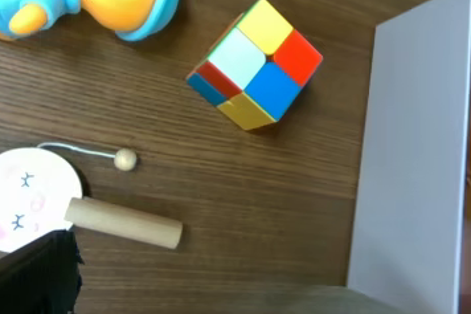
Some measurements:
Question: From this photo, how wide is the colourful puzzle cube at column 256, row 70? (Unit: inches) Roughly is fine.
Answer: 2 in.

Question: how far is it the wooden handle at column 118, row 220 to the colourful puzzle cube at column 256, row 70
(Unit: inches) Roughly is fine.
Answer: 4 in.

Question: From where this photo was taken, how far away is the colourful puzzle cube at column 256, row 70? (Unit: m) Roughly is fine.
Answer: 0.23 m.

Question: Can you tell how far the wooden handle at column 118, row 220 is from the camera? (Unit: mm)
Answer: 219 mm.

